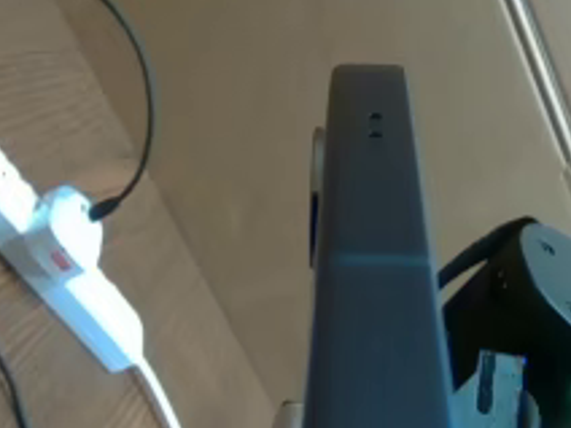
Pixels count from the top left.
pixel (491, 243) distance from lens: 27.1 cm.
pixel (523, 407)–pixel (281, 122) distance: 73.9 cm.
d(pixel (491, 243), pixel (136, 367)): 50.6 cm.
depth reading for pixel (289, 364): 101.6 cm.
